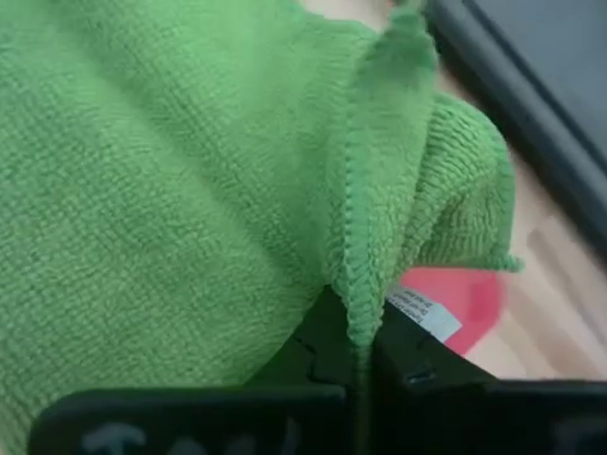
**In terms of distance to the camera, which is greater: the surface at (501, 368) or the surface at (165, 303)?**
surface at (501, 368)

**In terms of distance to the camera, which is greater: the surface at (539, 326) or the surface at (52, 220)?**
surface at (539, 326)

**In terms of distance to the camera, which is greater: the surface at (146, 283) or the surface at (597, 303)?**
surface at (597, 303)

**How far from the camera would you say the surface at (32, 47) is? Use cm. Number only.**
10.6

